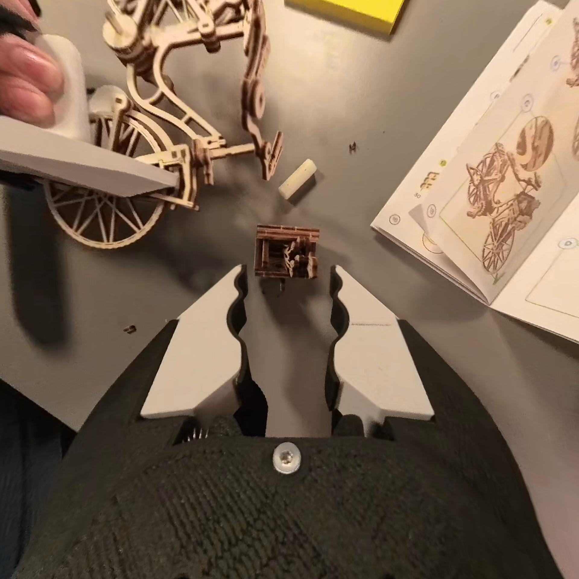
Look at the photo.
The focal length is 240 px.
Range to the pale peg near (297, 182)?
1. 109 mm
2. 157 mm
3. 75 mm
2
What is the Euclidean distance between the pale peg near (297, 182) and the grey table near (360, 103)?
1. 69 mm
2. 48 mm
1
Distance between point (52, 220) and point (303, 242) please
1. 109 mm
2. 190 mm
2
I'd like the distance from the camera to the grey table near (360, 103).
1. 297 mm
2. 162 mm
2
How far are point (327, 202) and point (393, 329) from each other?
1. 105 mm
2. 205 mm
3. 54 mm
1
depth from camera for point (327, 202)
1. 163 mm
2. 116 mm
1
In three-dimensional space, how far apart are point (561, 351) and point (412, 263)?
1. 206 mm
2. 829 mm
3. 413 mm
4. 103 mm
4
